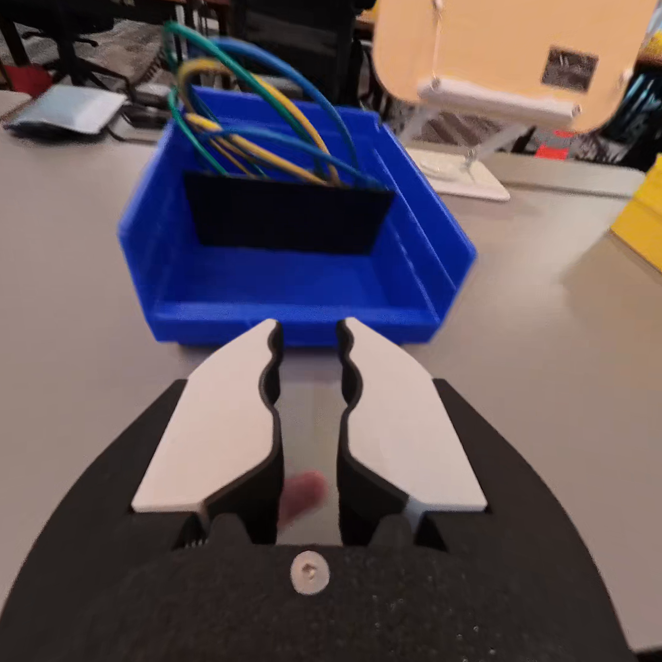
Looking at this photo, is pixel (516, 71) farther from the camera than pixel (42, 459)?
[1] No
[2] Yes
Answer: 2
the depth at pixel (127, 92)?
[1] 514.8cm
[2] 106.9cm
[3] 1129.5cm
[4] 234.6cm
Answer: 4
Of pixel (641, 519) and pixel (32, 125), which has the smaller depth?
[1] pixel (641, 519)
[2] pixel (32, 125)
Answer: 1
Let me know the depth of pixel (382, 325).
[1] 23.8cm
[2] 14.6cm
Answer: 1
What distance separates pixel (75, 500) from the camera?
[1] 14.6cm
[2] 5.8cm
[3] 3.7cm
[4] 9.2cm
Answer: 2
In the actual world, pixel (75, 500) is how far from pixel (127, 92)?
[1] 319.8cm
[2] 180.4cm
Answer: 1
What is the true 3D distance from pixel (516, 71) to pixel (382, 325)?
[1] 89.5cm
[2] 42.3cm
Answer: 2
